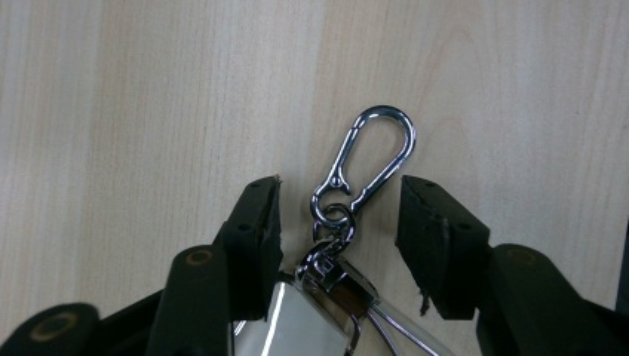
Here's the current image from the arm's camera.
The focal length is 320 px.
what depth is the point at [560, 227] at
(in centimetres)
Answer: Somewhere near 11.0 centimetres.
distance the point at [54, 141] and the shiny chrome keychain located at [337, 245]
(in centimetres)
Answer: That's roughly 11.3 centimetres.
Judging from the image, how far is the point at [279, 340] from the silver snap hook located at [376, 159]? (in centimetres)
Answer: Roughly 6.9 centimetres in a straight line.
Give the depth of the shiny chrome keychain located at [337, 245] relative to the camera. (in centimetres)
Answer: Close to 10.1 centimetres.
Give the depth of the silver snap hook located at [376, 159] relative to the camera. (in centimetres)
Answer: I'd say 11.3 centimetres.
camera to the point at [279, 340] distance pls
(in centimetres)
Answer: Roughly 10.6 centimetres from the viewpoint.
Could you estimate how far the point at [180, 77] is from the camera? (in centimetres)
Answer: It's about 11.7 centimetres away.
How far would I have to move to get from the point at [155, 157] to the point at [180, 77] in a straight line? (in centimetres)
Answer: That's roughly 3.1 centimetres.
